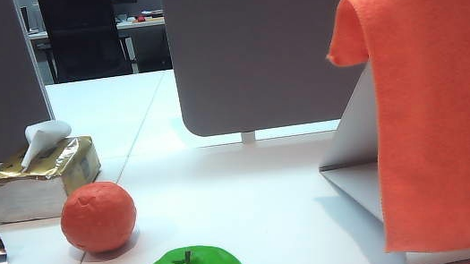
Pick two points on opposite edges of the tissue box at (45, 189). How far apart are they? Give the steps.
Physical span ≈ 7.7 cm
Edge pixels: (35, 159), (55, 217)
Span in the image = √((55 - 35)² + (217 - 159)²) = 61 px
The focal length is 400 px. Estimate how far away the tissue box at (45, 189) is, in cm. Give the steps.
Distance from the camera = focal length × physical span / span in the image = 400 × 7.7 / 61 = 50.5 cm
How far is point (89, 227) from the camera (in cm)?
39.0
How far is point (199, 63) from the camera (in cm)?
59.9
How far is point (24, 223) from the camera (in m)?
0.505
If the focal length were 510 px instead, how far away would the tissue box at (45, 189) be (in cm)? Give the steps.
Distance from the camera = focal length × physical span / span in the image = 510 × 7.7 / 61 = 64.4 cm
